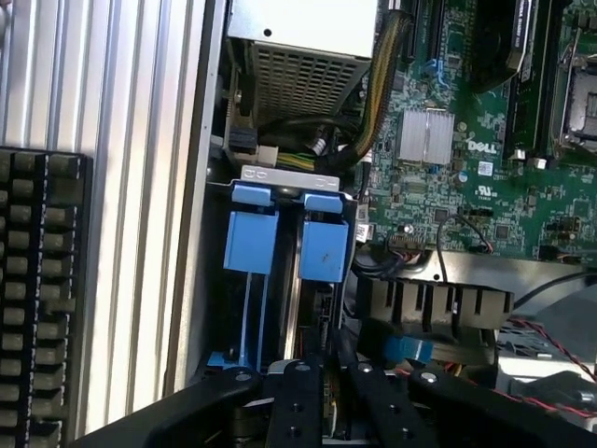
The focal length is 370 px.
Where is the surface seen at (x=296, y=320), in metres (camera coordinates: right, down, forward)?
(-0.001, 0.044, 0.176)

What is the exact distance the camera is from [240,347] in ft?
0.653

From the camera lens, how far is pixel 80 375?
306 mm

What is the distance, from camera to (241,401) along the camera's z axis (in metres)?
0.097

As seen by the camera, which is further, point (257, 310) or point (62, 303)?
point (62, 303)

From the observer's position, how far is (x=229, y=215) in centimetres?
17.9

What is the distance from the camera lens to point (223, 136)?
0.594 ft

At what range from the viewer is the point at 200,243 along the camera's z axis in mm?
151

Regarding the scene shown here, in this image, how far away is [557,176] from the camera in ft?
1.072

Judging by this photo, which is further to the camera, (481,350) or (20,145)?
(20,145)

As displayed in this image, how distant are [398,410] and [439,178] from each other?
264 millimetres

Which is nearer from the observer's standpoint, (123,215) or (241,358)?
(241,358)

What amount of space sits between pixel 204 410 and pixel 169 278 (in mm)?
248

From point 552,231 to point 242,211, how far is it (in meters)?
0.297

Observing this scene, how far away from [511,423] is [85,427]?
355 millimetres

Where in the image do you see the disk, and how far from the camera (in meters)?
[324, 250], 0.168 meters

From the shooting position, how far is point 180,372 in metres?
0.149

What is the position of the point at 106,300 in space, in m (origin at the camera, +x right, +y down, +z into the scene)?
(-0.165, 0.062, 0.315)
